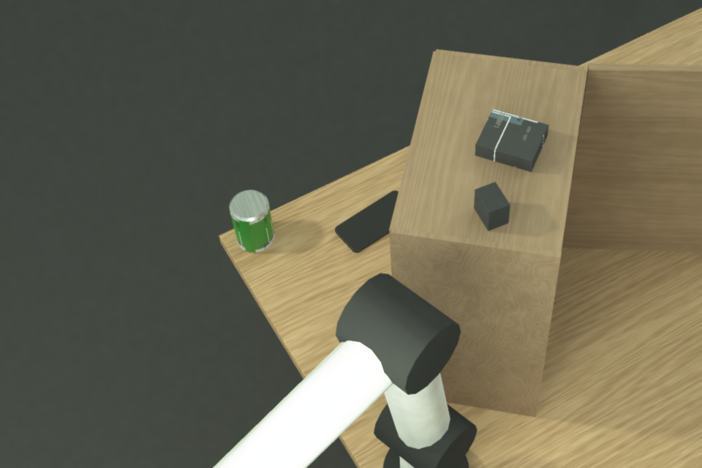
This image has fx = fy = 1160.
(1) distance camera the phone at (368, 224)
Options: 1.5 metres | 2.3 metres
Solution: 2.3 metres
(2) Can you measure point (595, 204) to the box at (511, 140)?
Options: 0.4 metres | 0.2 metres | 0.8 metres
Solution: 0.4 metres
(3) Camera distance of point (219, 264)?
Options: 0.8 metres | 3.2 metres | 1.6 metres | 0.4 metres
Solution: 3.2 metres
